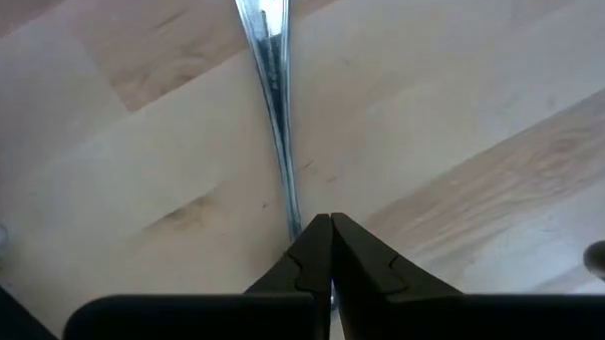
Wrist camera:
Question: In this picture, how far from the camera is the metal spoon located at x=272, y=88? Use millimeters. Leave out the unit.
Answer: 132

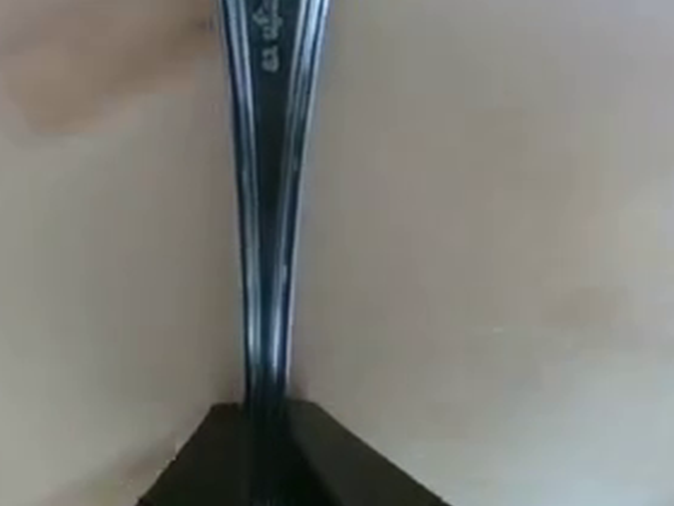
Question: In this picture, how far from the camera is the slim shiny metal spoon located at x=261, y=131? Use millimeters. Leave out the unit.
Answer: 96

